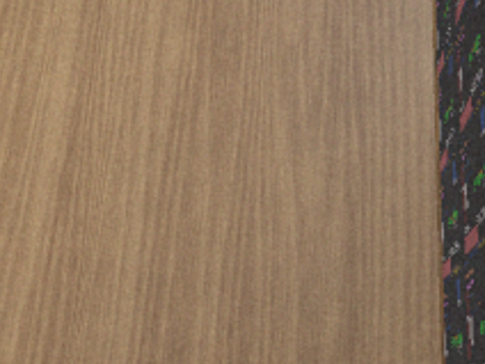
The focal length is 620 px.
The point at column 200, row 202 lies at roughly 0.263 m from the camera.
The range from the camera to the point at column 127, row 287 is 0.254 m.
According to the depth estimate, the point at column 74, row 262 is 0.261 m from the camera.
